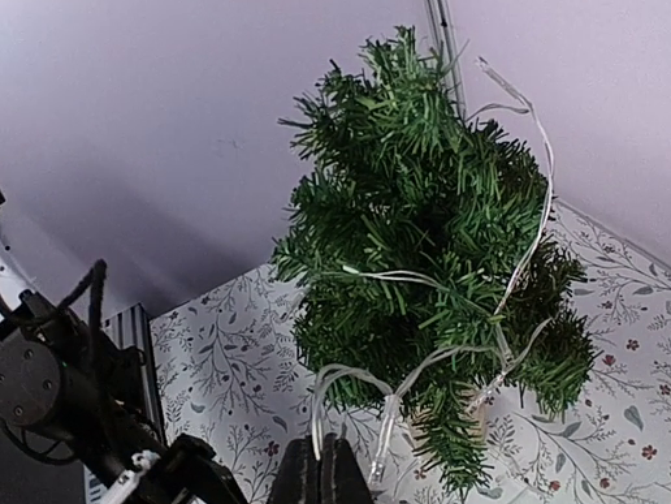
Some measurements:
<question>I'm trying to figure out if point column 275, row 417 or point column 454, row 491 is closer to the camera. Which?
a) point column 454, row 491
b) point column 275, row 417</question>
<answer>a</answer>
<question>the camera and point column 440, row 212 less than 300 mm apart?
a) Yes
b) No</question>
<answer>a</answer>
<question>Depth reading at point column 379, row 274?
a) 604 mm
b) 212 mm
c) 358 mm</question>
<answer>b</answer>
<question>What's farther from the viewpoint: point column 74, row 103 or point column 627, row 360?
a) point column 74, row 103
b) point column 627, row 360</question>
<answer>a</answer>
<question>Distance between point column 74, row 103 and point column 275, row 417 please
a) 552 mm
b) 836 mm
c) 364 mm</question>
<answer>a</answer>
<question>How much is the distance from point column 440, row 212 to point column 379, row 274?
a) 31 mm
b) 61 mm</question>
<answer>b</answer>
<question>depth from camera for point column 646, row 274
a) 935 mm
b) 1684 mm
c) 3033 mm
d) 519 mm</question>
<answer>d</answer>
